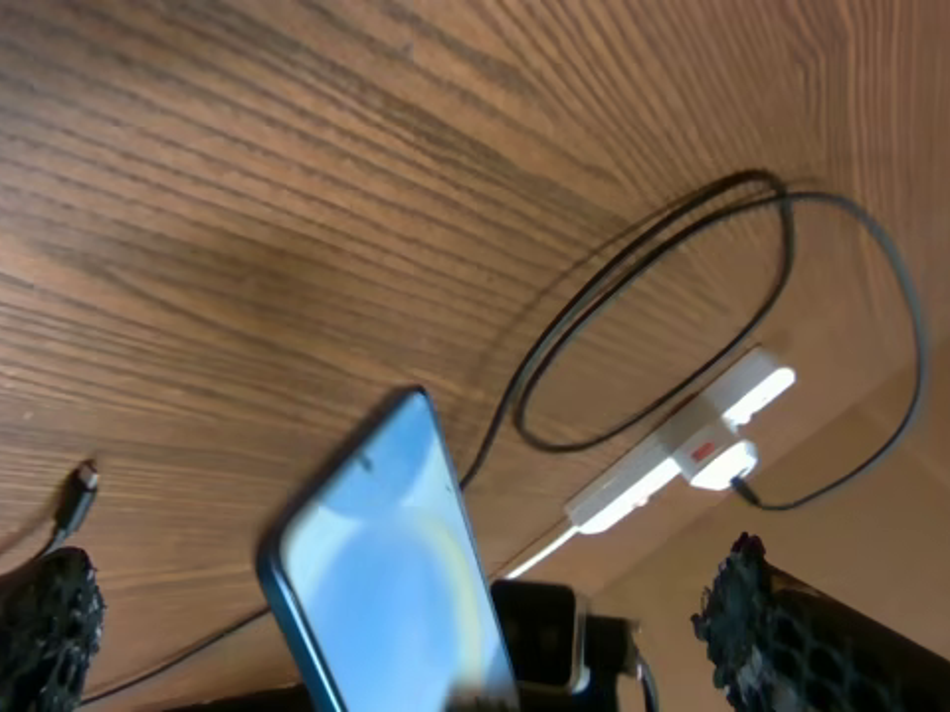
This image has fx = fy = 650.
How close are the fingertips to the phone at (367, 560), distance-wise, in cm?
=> approximately 5.4 cm
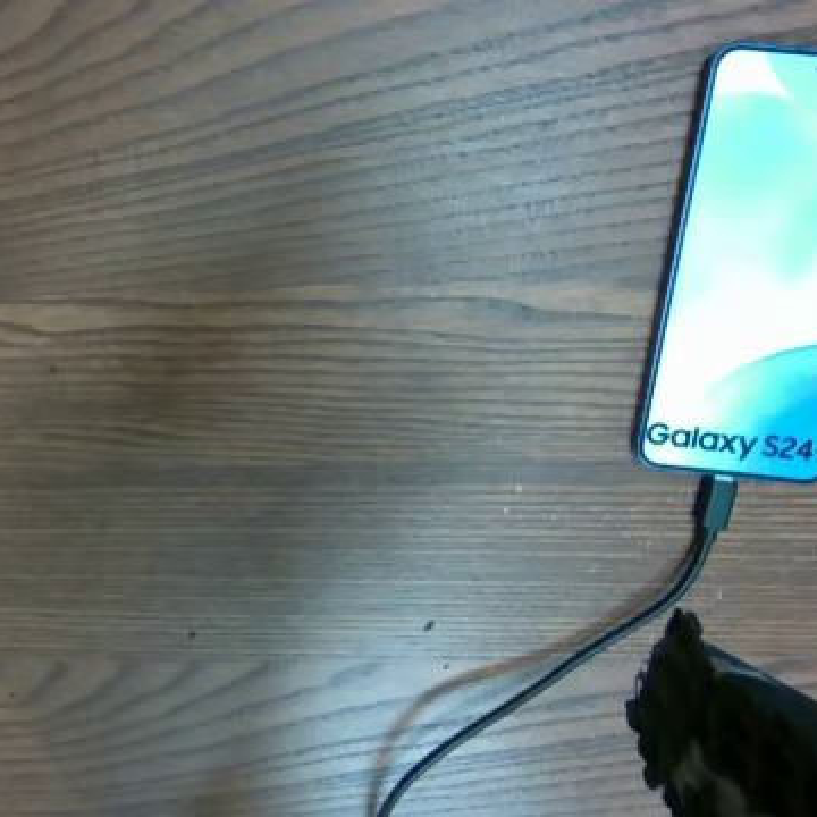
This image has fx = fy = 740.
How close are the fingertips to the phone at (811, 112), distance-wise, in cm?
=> approximately 28.6 cm
